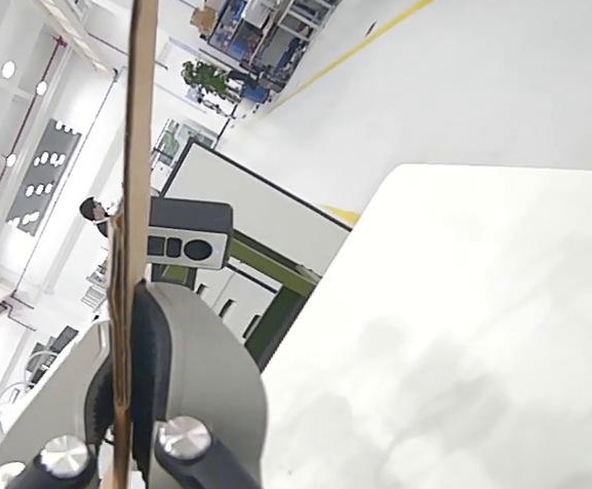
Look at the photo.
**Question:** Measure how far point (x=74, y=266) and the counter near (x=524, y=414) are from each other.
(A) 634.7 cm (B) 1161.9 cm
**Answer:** (A) 634.7 cm

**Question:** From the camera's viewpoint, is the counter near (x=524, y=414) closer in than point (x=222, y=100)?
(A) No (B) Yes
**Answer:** (B) Yes

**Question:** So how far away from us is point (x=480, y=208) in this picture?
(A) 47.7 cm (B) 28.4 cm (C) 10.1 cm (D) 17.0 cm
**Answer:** (A) 47.7 cm

